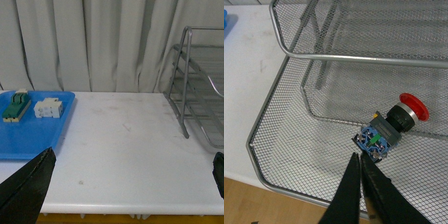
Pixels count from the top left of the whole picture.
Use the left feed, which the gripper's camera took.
(1) What gripper opening do I need for the white block at column 48, row 108?
Solution: Approx. 3.3 inches.
(2) Range to the green-and-cream switch at column 16, row 106?
Solution: Approx. 23.6 inches.
